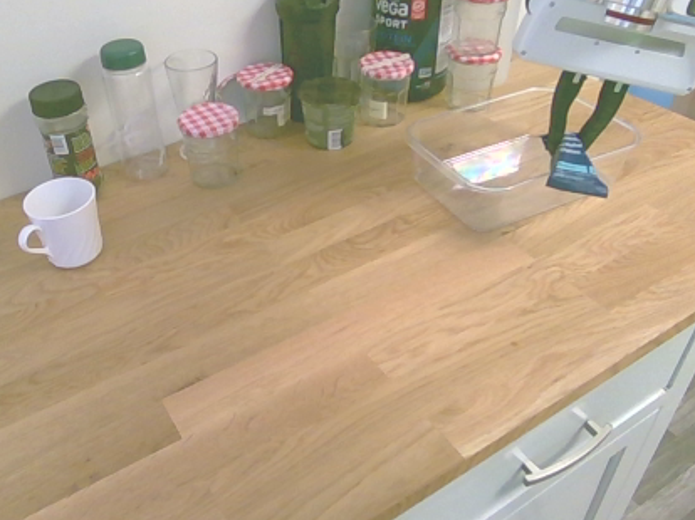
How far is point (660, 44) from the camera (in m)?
0.70
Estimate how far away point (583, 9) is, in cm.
68.7
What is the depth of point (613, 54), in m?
0.70
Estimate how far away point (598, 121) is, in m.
0.74
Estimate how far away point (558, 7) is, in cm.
69.0
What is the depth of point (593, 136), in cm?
75.2
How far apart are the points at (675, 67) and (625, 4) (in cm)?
10.2
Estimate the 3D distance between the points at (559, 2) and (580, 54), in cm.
6.2
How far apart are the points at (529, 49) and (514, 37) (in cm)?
2.6
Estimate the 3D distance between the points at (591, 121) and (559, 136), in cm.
3.8
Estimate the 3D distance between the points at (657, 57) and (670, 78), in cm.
2.8
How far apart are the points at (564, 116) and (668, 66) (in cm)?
11.1
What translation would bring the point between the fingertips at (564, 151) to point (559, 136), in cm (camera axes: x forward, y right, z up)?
-1.9, -1.4, 1.6
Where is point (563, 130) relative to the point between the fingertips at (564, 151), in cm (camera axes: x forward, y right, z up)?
-2.2, -1.2, 2.3
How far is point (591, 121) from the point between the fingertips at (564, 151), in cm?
4.5
